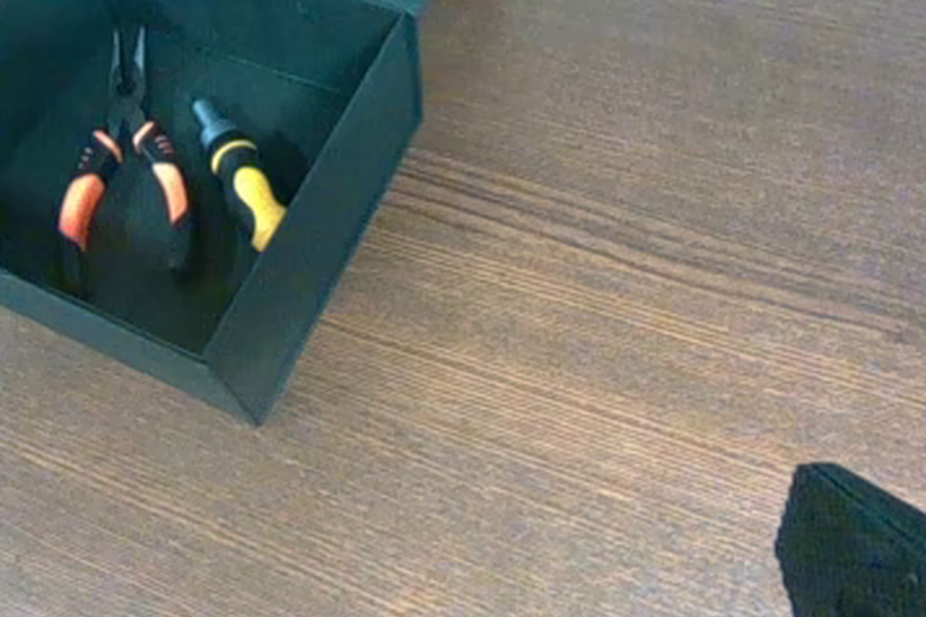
Estimate how much forward motion is left before the fingertips draw level with the pliers at (130, 130).

Roughly 35.0 cm.

please estimate depth for the screwdriver at (229, 149)

That's 41.5 cm.

Can you confirm the screwdriver at (229, 149) lies to the right of the end effector?

No

Right or left: which way to slide the gripper toward the pliers at (130, 130)?

I'm going with left.

